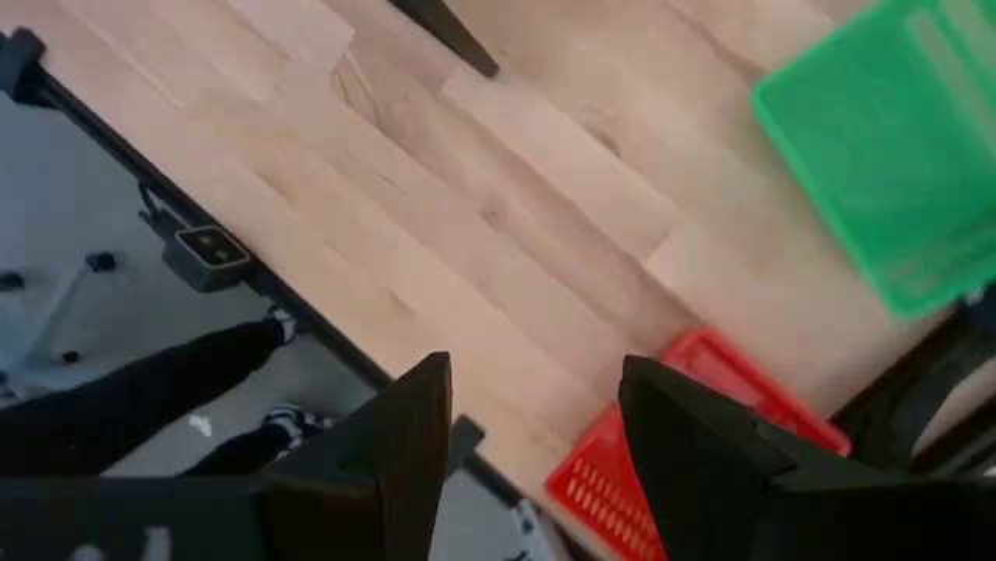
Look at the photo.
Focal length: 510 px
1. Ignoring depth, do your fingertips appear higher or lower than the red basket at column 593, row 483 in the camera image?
Higher
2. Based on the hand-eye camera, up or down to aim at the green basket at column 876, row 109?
Up
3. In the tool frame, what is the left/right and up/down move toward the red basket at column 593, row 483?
2.5 inches right; 8.2 inches down
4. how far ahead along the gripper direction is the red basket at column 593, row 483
7.7 inches
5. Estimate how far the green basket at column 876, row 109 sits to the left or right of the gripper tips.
8.9 inches right
